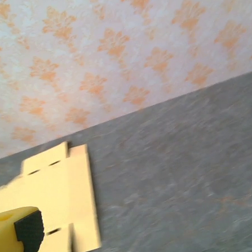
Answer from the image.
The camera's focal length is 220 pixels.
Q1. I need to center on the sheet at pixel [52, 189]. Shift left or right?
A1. Easy: left.

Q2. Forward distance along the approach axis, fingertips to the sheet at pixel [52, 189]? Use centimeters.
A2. Estimated 24cm.

